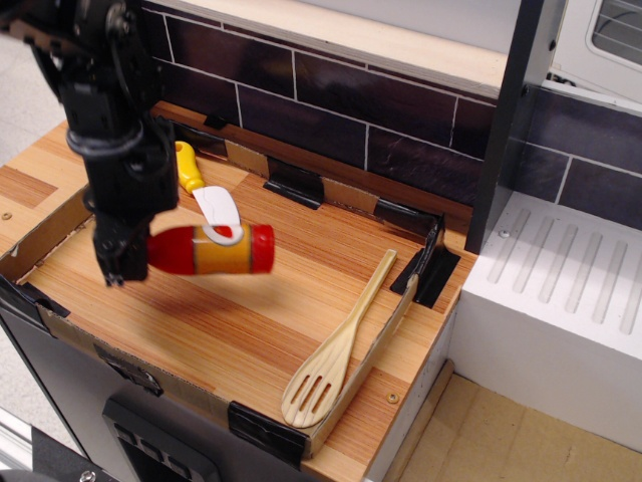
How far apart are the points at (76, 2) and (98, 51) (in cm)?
2.3
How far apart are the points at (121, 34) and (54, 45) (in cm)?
3.2
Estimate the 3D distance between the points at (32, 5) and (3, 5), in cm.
0.9
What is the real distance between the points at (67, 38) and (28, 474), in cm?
17.8
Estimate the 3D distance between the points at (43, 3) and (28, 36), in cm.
2.5
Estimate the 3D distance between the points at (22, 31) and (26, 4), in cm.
3.8
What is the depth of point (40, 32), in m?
0.24
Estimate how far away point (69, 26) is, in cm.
25.1
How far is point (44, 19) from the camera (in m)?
0.24
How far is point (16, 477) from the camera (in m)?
0.25
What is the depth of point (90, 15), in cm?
25.5
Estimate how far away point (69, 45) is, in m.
0.25
